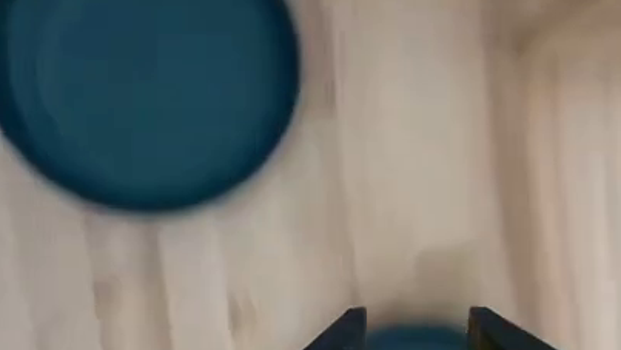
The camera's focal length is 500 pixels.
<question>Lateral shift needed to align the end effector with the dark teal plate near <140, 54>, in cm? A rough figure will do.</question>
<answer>17 centimetres left.</answer>
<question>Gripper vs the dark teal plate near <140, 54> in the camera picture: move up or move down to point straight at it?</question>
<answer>Up.</answer>
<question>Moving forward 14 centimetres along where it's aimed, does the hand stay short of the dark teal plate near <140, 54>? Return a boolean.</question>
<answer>True</answer>
